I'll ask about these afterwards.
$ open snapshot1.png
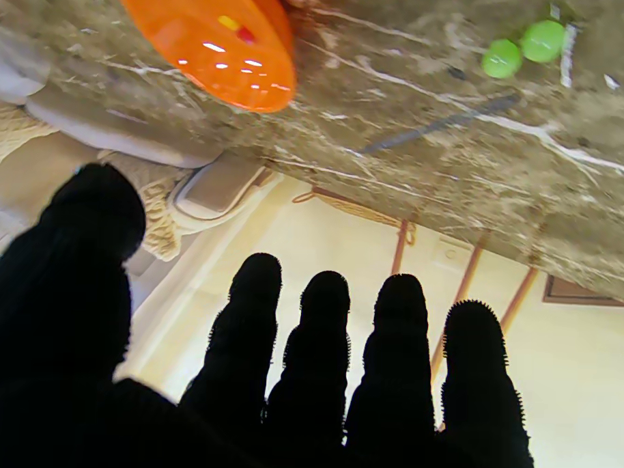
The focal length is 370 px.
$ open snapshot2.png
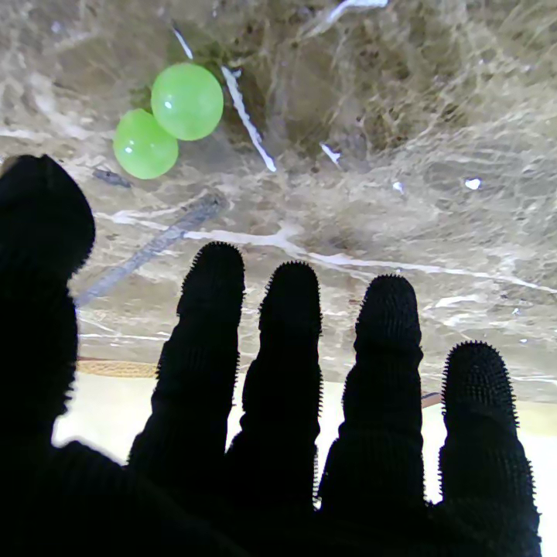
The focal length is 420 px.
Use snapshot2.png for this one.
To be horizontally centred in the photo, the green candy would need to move right.
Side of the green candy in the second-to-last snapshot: right.
